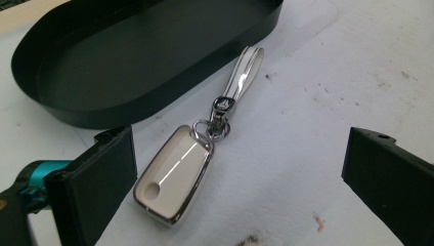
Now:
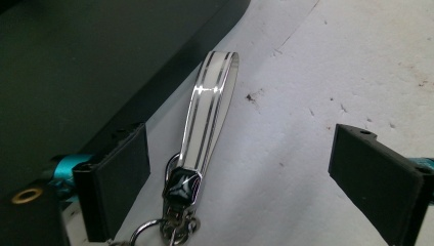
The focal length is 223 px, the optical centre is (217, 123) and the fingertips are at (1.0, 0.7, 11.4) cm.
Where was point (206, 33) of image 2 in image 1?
[246, 37]
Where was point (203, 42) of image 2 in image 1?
[243, 42]
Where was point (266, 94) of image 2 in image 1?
[278, 76]
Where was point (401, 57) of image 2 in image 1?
[369, 69]
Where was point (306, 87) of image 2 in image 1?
[304, 76]
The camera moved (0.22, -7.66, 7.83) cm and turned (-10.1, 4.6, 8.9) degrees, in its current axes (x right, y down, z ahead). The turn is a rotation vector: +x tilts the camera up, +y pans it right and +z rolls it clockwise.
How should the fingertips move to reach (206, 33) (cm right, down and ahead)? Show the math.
In image 1: (246, 37)
Lens distortion: small
Without the rotation = (246, 37) rotated by (10.1, -4.6, -8.9) degrees = (212, -14)
Parallax in y = -14 − 33 = -47 px
Pixels from centre = -14 − 123 = -137 px
Depth = (focal length × move down − pixels from centre × move ahead) / parallax = (223 × (-7.66) − (-137) × 7.83) / (-47) = (-1708.18 − (-1072.71)) / (-47) = -635.47 / (-47) = 13.5 cm
Right of the camera = (x − centre x) × depth / focal length = (206 − 217) × 13.5 / 223 = -0.7 cm
Down from the camera = (y − centre y) × depth / focal length = (33 − 123) × 13.5 / 223 = -5.4 cm
Offset = (right, down, depth) − fingertips = (-0.7, -5.4, 13.5) − (1.0, 0.7, 11.4) = (-1.7, -6.1, 2.1) cm
Between the fingers? no
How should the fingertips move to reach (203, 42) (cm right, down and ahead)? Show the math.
In image 1: (243, 42)
Lens distortion: small
Without the rotation = (243, 42) rotated by (10.1, -4.6, -8.9) degrees = (209, -7)
Parallax in y = -7 − 42 = -49 px
Pixels from centre = -7 − 123 = -130 px
Depth = (focal length × move down − pixels from centre × move ahead) / parallax = (223 × (-7.66) − (-130) × 7.83) / (-49) = (-1708.18 − (-1017.9)) / (-49) = -690.28 / (-49) = 14.1 cm
Right of the camera = (x − centre x) × depth / focal length = (203 − 217) × 14.1 / 223 = -0.9 cm
Down from the camera = (y − centre y) × depth / focal length = (42 − 123) × 14.1 / 223 = -5.1 cm
Offset = (right, down, depth) − fingertips = (-0.9, -5.1, 14.1) − (1.0, 0.7, 11.4) = (-1.9, -5.8, 2.7) cm
Between the fingers? no
